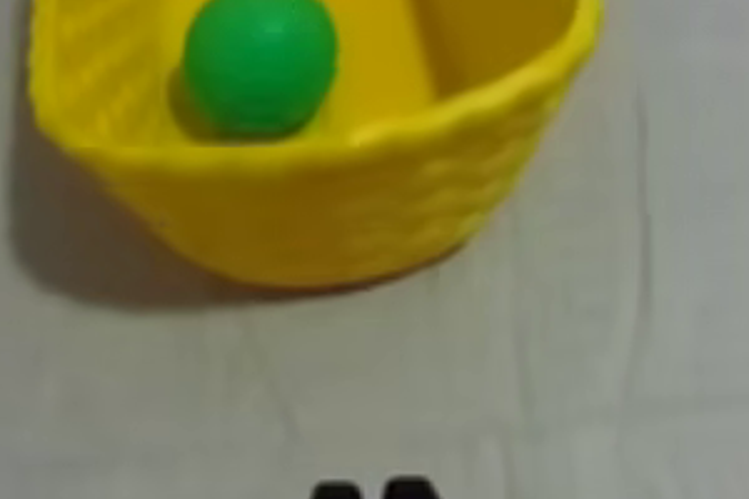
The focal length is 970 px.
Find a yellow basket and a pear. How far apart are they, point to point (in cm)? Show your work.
Yellow basket: at (345, 203), depth ≈ 30.9 cm
Pear: at (263, 56), depth ≈ 37.7 cm
Offset across the image ≈ 7.5 cm
Depth offset = 37.7 - 30.9 = 6.8 cm
Distance = √(offset across the image² + depth offset²) = √(7.5² + 6.8²) = 10.1 cm
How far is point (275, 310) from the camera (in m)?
0.38
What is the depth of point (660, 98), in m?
0.43
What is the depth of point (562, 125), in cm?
42.4
